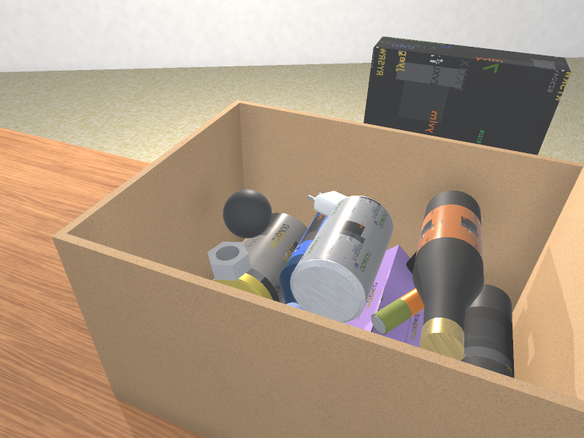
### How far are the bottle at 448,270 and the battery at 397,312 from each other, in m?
0.072

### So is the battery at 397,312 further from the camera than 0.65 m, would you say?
no

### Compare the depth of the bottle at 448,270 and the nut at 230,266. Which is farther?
nut

